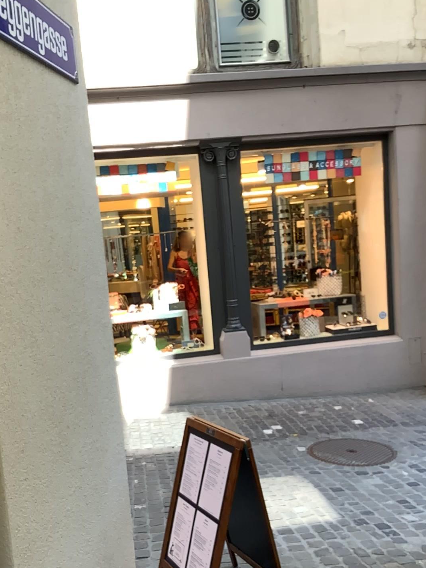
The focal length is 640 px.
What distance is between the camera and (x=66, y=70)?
2.43 metres

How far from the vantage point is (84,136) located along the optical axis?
8.38ft

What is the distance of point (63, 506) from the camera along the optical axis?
6.87 feet

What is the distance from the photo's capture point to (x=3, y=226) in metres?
1.85

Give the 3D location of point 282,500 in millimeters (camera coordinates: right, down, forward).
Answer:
(456, 1419, 4157)

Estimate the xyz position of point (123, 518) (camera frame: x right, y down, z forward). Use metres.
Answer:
(-0.39, 1.03, 2.77)

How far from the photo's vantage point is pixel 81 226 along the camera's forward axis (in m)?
2.46

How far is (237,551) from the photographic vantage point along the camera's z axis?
2827 mm

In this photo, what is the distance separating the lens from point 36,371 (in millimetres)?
1996

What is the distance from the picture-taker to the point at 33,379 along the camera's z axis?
1966 mm

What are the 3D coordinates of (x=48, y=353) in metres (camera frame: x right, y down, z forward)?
(-0.54, 0.23, 2.10)

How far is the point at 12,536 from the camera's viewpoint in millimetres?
1754
